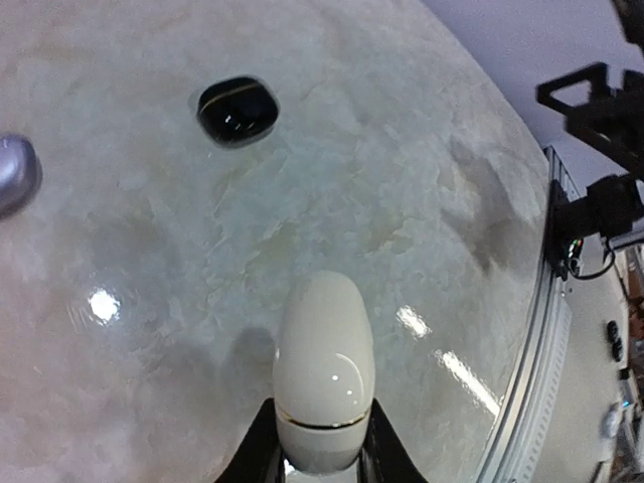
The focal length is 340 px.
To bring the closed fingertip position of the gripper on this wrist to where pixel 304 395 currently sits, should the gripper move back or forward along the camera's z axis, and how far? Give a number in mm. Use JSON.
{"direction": "back", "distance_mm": 29}

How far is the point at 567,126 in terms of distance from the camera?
172 millimetres

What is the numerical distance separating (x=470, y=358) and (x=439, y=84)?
0.331 metres

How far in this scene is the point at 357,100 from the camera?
30.0cm

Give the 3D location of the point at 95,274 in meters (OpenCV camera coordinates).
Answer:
(-0.121, 0.020, 0.157)

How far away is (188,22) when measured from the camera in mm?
233

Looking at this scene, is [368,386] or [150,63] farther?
[150,63]

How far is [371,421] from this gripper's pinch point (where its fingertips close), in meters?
0.021

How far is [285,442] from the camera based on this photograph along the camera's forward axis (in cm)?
6.7

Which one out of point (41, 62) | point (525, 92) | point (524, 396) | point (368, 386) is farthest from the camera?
point (525, 92)

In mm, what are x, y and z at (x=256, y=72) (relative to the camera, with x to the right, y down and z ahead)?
(-51, -131, 251)

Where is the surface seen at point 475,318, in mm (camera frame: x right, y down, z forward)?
(148, 78, 296)

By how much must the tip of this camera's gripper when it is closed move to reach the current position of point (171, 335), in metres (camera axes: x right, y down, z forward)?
(-0.081, 0.001, 0.077)

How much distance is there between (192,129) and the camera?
0.690 feet

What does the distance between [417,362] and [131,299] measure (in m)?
0.206

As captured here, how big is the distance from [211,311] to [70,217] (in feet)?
0.322

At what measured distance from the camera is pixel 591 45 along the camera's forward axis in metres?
0.403

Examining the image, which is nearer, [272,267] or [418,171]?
[272,267]

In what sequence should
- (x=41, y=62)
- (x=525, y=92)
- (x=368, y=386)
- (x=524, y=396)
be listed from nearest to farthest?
(x=368, y=386) < (x=41, y=62) < (x=524, y=396) < (x=525, y=92)

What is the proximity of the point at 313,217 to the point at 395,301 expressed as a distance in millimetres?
89

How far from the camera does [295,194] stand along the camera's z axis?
0.774 ft

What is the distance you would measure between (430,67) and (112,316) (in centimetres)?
44.2

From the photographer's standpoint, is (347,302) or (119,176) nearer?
(347,302)

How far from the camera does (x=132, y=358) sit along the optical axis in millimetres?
155

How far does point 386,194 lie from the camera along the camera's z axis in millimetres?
281

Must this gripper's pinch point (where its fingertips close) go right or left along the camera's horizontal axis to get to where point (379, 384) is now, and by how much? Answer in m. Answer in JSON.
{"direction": "right", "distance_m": 0.042}

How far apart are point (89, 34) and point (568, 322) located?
2.132ft
